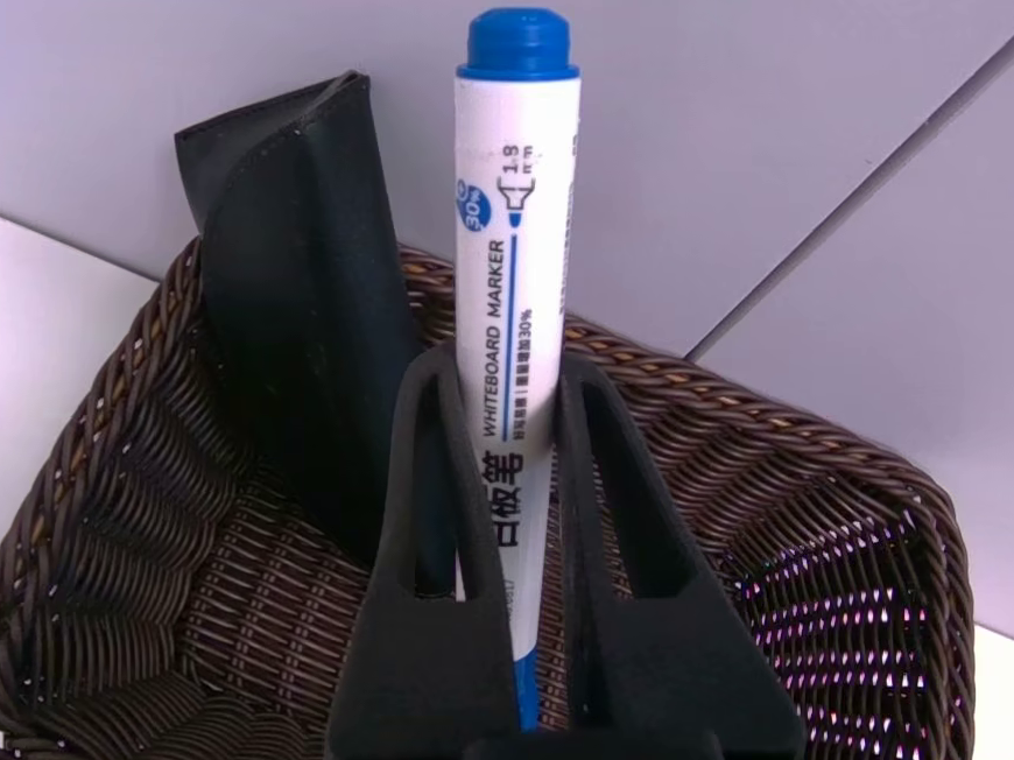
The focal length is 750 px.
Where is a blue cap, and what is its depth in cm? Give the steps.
Location: (518, 35)
Edges: (467, 44), (569, 44)
Apparent size = 569 - 467 = 102 px
Physical size ≈ 1.2 cm
Depth = focal length * physical size / apparent size = 750 * 1.2 / 102 = 8.8 cm
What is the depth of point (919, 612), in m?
0.27
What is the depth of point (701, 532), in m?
0.35
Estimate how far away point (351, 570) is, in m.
0.32
